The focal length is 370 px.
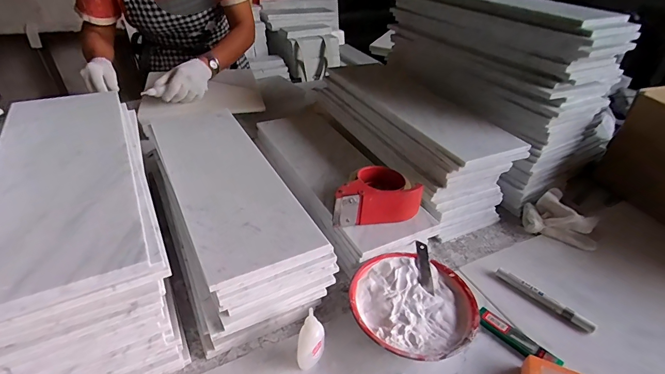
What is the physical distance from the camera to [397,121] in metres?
0.696

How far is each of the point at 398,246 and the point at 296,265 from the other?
7.14 inches

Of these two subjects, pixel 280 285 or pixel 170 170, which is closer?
pixel 280 285

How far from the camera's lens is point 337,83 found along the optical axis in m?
0.874

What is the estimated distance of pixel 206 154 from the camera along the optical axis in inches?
25.00

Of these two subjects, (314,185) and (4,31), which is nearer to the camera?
(314,185)

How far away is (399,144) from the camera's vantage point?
69.7 centimetres

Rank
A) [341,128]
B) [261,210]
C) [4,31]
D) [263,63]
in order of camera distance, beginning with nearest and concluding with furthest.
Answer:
1. [261,210]
2. [341,128]
3. [4,31]
4. [263,63]

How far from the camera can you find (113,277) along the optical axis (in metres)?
0.336

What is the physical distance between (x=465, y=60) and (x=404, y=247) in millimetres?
448

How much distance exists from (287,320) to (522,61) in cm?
60.8

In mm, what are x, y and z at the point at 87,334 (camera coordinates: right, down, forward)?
(-239, 144, 360)

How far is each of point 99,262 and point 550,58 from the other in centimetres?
72.6

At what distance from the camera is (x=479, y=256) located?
0.644 metres

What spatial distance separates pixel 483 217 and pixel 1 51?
1996 mm

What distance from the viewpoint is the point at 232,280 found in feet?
1.367

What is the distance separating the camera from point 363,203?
0.563 metres

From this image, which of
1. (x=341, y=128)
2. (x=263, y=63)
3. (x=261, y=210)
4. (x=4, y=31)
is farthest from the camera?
(x=263, y=63)

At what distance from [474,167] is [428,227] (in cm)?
12.7

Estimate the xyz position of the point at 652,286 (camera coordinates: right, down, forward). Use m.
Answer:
(0.521, 0.162, 0.602)

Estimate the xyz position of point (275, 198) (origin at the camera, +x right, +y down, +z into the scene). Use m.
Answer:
(-0.083, 0.017, 0.540)

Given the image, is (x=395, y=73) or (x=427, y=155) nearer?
(x=427, y=155)

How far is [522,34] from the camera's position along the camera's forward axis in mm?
659
